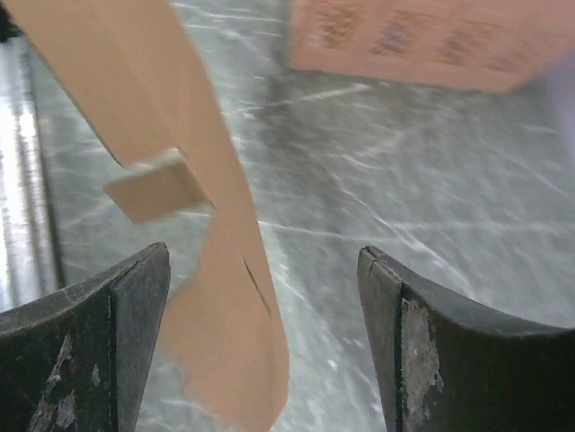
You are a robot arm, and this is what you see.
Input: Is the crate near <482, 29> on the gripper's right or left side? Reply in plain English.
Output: Going by the photo, right.
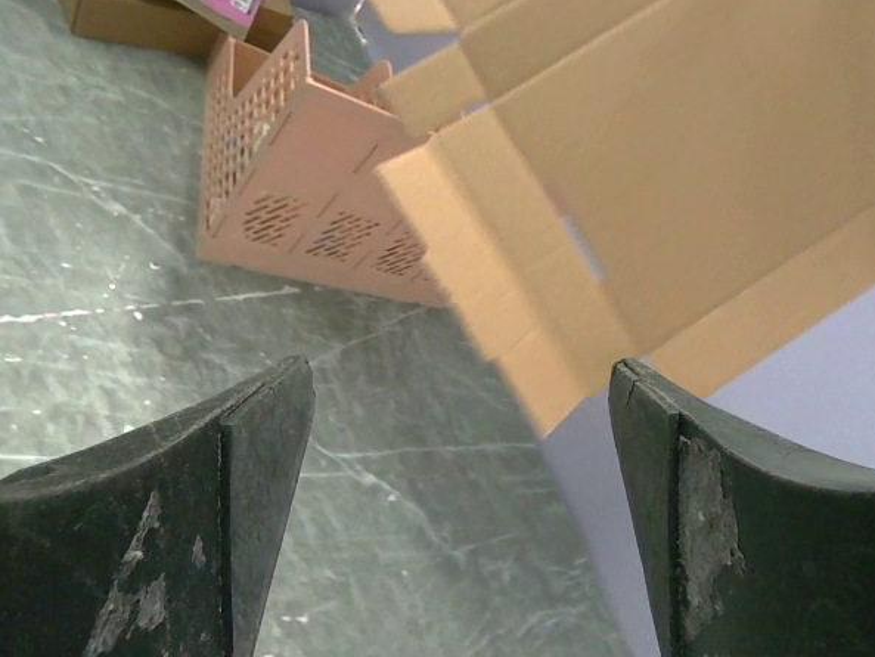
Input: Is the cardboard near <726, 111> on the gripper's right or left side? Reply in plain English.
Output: Going by the photo, right.
